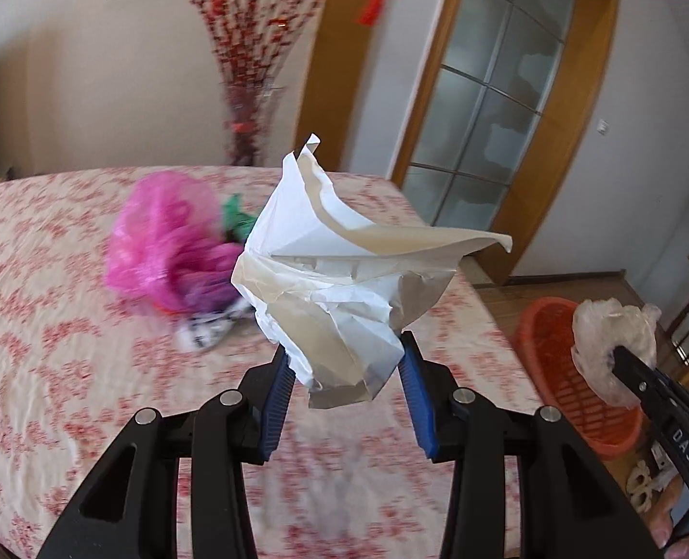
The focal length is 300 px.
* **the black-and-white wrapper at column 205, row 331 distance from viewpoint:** 221 mm
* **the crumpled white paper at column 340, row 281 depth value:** 104 mm
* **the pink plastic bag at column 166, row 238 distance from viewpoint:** 203 mm
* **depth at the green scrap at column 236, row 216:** 281 mm
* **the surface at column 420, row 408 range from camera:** 81 mm
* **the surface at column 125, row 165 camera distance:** 743 mm
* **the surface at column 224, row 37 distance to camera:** 383 mm
